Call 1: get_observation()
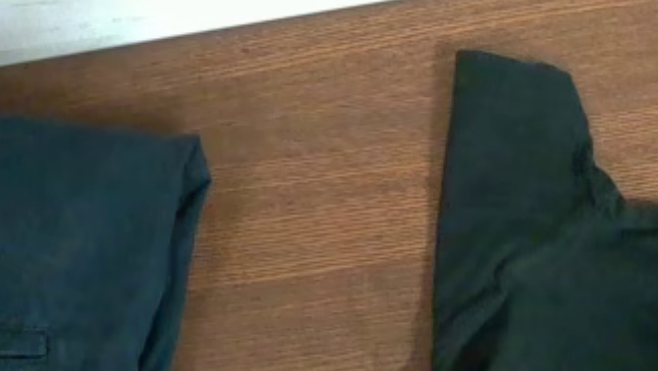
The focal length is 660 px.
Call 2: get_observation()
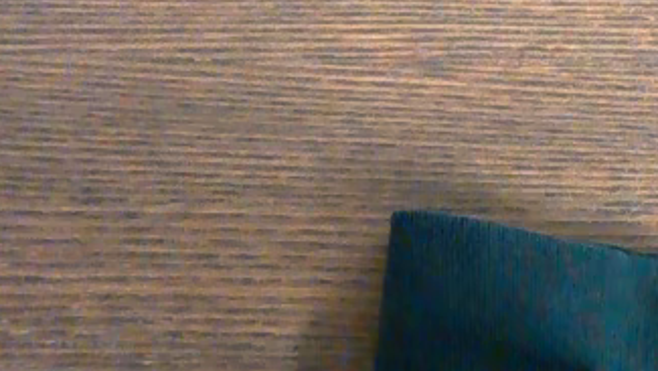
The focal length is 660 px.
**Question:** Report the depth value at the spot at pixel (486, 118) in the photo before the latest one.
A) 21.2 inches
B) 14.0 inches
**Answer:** B

